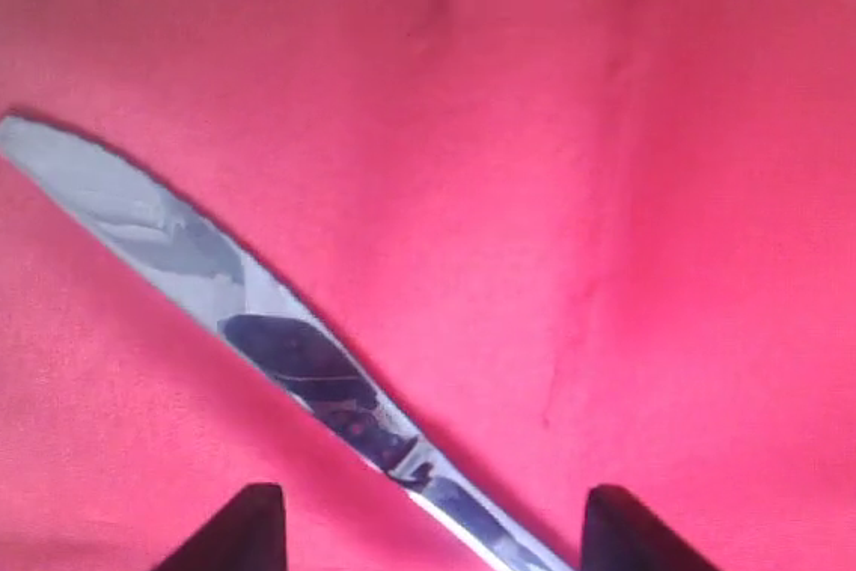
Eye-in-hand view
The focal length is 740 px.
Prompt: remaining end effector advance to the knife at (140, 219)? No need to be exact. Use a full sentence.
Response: Ignoring sideways offset, the knife at (140, 219) is ahead of the fingertips along the gripper's axis by 4 centimetres.

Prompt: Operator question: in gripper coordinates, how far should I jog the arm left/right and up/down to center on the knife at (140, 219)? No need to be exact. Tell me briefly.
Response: It's 6 centimetres left and 4 centimetres up.

